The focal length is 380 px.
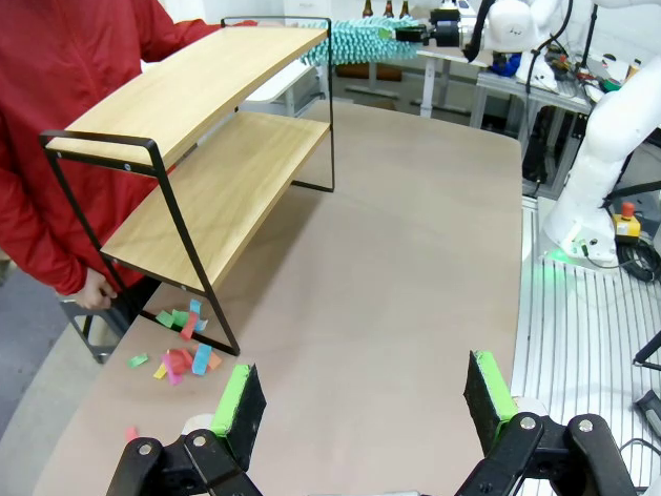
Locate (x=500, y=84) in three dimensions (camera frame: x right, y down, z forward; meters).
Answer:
(0.845, -0.821, 1.656)

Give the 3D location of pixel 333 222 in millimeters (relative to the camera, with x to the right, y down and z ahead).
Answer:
(6, -49, 728)

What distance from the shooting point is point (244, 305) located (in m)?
0.604

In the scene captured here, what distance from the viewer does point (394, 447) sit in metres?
0.444

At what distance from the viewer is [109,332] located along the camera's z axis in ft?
4.804

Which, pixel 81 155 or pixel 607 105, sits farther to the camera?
pixel 607 105

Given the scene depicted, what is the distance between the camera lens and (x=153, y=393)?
1.630 feet

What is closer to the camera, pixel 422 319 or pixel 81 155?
pixel 81 155

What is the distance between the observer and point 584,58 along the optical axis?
1.712 meters

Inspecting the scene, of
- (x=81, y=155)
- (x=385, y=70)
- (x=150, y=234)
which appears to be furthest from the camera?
(x=385, y=70)

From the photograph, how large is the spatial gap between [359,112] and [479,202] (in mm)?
455

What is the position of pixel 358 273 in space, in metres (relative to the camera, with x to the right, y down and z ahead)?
(0.048, 0.043, 0.641)

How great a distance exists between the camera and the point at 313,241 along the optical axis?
695mm

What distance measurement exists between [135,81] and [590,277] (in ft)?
3.327

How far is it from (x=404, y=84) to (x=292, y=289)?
3.489m

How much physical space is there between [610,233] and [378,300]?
0.654m

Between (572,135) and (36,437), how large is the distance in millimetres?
2950

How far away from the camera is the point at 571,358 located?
2.140 ft

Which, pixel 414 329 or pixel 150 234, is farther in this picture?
pixel 414 329

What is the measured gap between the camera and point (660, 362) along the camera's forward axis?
0.604 metres

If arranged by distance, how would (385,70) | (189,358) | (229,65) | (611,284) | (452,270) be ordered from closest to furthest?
(229,65) < (189,358) < (452,270) < (611,284) < (385,70)

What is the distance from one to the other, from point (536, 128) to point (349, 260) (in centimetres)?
226.9

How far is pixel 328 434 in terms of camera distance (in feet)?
1.507
